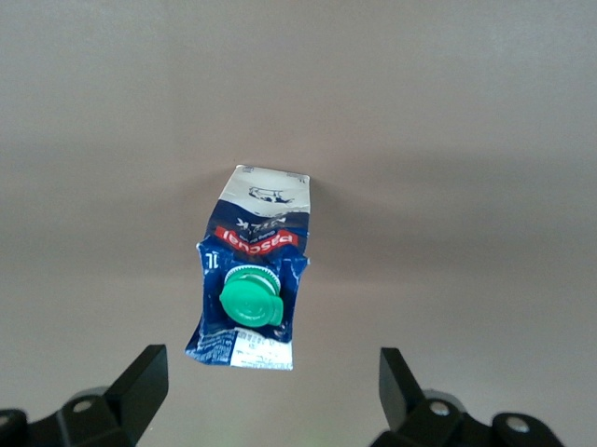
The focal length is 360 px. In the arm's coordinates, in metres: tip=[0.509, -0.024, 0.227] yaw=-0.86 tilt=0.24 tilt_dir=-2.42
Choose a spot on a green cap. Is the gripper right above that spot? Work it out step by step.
Green cap: pixel (249, 298)
Going straight down, the gripper lands at: (279, 317)
Offset right in the picture: about -0.016 m
Offset up in the picture: about 0.011 m
Picture right, in the arm's axes = (cos(yaw), sin(yaw)) = (cos(-0.86), sin(-0.86)) = (0.652, -0.758)
Picture up, in the arm's axes = (-sin(yaw), cos(yaw)) = (0.758, 0.652)
Move = offset right * picture right + offset up * picture up = -0.016 * (0.652, -0.758) + 0.011 * (0.758, 0.652) = (-0.002, 0.019) m
Goal = tip + move = (0.509, -0.024) + (-0.002, 0.019) = (0.507, -0.005) m
Distance to move = sqrt((-0.002)^2 + 0.019^2) = 0.019 m
Lined up (within 0.02 m)? 0.019 < 0.02, so yes
